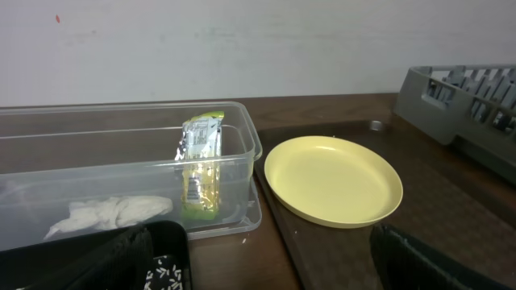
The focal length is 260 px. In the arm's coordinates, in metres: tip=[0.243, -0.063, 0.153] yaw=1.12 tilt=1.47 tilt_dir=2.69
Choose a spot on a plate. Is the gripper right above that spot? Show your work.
Plate: at (335, 184)
Going straight down, the gripper lands: below the image
Error right in the image ~ 0.117 m
Error up in the image ~ 0.220 m
Image right, in the arm's axes = (cos(yaw), sin(yaw)) = (cos(1.12), sin(1.12)) = (0.436, 0.900)
Image up, in the arm's axes = (-sin(yaw), cos(yaw)) = (-0.900, 0.436)
Move = error right * image right + error up * image up = 0.117 * (0.436, 0.900) + 0.220 * (-0.900, 0.436) = (-0.147, 0.201) m
New position = tip + move = (0.243, -0.063) + (-0.147, 0.201) = (0.096, 0.138) m
Distance to move = sqrt((-0.147)**2 + 0.201**2) = 0.249 m
Lined up (within 0.02 m)? 0.249 >= 0.02, so no
